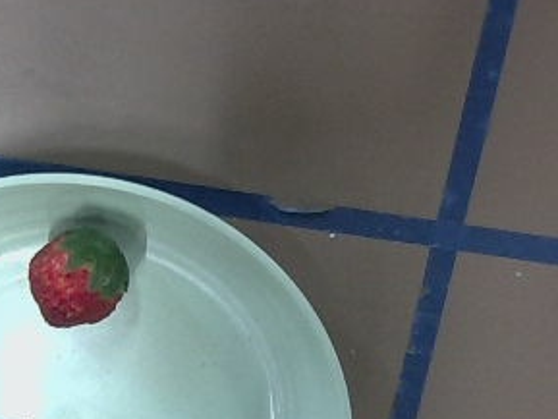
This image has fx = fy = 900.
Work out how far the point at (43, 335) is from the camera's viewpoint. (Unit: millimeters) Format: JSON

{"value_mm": 314}

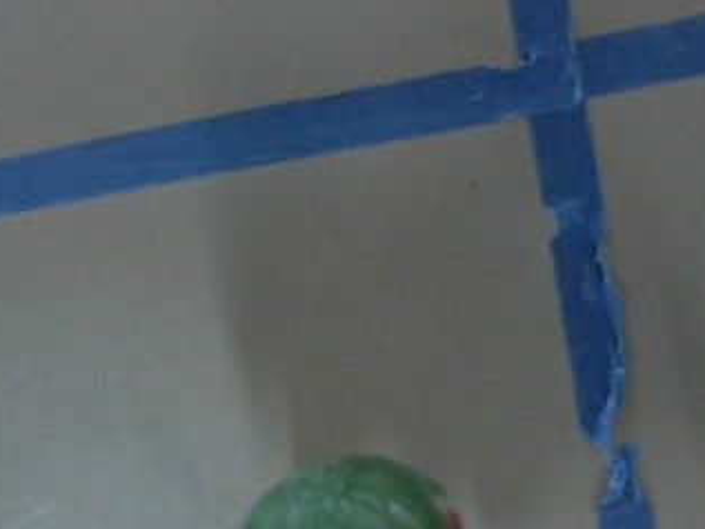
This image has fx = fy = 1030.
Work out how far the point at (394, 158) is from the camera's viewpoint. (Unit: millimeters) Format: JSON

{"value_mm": 177}

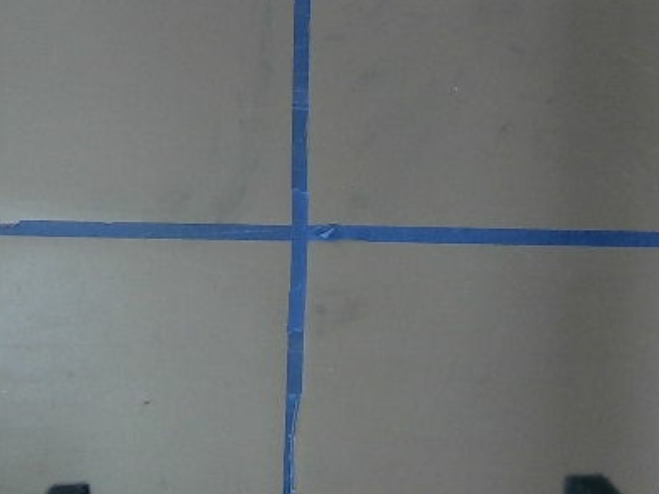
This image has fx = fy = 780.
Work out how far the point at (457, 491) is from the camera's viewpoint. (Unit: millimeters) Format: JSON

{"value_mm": 501}

